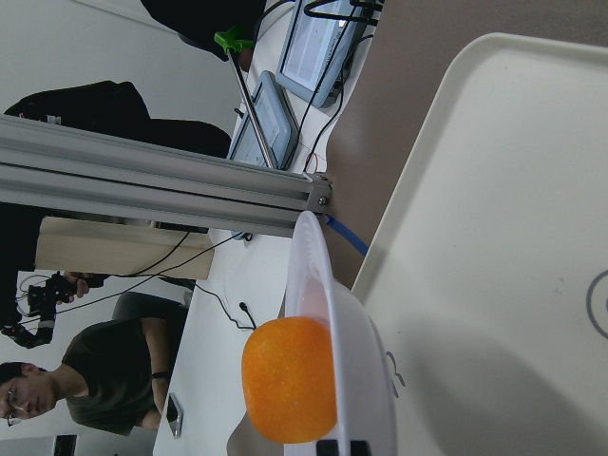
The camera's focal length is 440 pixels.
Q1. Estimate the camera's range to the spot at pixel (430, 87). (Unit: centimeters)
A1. Its depth is about 33.8 cm.

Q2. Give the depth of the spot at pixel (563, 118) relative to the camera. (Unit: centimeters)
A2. Depth: 24.0 cm.

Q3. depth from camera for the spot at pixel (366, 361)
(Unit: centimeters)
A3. About 15.9 cm from the camera.

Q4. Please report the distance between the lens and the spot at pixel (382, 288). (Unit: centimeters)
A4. Looks like 35.7 cm.

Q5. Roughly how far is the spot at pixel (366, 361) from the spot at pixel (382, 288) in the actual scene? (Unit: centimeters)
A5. Estimated: 20.3 cm.

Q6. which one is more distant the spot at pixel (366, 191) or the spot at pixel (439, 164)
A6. The spot at pixel (366, 191) lies farther out.

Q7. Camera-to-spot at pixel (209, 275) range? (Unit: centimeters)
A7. I'd estimate 116.4 cm.

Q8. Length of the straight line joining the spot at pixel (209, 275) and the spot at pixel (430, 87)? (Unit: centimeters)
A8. Just about 92.7 cm.

